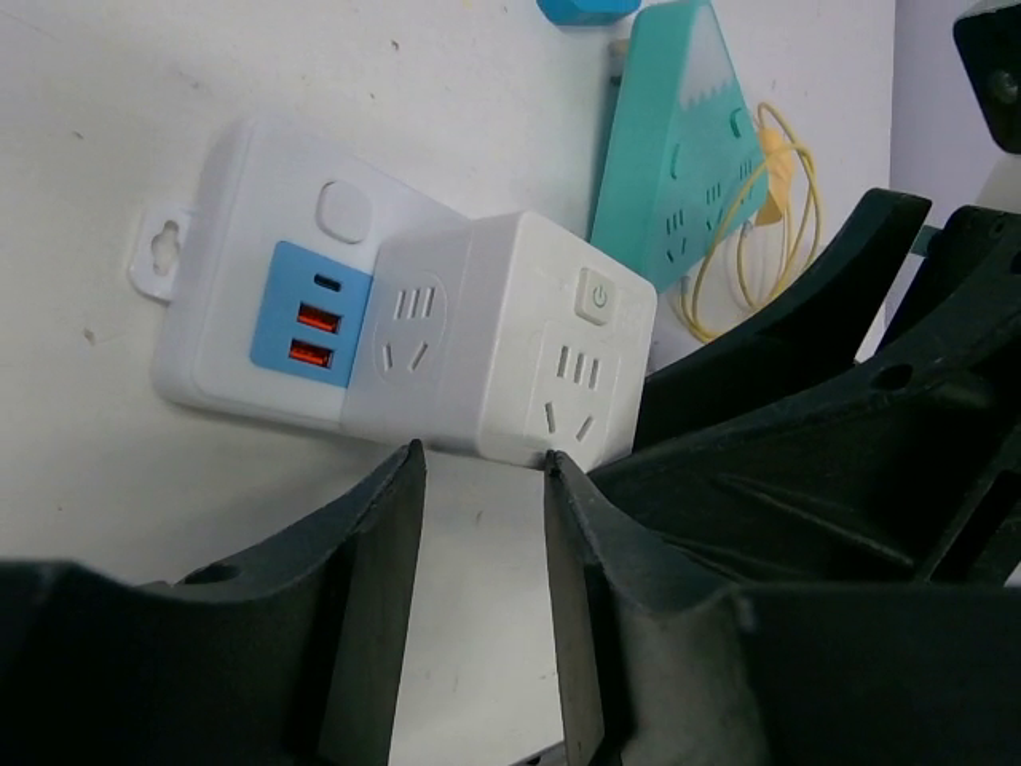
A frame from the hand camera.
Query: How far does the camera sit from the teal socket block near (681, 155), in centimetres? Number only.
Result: 28.2
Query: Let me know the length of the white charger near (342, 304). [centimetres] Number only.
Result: 13.1
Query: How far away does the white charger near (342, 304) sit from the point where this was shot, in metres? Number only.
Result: 0.174
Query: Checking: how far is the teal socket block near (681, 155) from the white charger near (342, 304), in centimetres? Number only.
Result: 18.4
